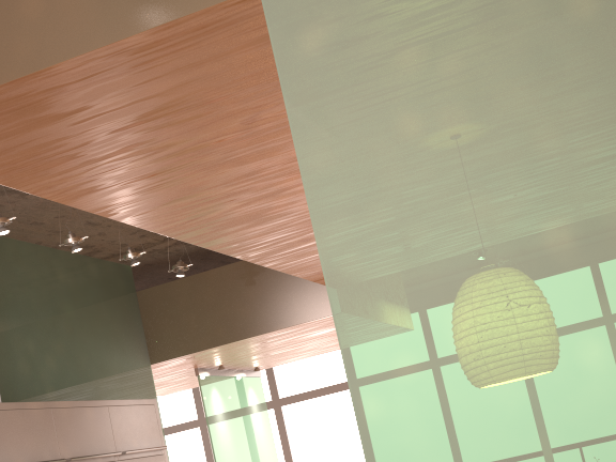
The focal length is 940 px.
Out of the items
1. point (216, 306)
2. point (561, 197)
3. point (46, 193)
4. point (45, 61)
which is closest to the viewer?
point (561, 197)

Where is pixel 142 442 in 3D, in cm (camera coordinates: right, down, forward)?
(-105, 134, 599)

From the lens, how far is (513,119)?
1.09 m

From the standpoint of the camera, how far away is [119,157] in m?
3.37

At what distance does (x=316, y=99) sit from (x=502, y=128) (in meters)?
0.23

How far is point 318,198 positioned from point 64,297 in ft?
18.0

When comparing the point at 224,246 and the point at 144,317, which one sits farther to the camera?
the point at 144,317

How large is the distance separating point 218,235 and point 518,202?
3645mm

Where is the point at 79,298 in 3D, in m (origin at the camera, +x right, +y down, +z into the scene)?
(-1.55, 0.47, 6.55)

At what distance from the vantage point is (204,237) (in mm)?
4633

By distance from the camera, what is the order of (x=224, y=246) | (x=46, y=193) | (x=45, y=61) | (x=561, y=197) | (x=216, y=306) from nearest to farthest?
(x=561, y=197), (x=45, y=61), (x=46, y=193), (x=224, y=246), (x=216, y=306)

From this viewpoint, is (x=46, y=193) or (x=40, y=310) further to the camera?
(x=40, y=310)

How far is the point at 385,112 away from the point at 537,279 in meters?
0.27

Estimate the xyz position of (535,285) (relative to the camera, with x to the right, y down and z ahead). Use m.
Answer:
(0.26, 0.06, 1.05)

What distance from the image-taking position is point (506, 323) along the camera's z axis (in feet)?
3.45

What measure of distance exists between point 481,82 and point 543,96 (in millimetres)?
75

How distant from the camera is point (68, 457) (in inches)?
206

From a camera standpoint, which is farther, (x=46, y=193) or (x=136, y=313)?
(x=136, y=313)

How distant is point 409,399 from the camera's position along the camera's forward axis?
1.08 m

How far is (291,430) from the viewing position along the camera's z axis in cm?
1134

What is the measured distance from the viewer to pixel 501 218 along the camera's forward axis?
1.07m

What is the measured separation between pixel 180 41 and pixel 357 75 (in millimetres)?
1549

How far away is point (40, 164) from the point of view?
3.28 m
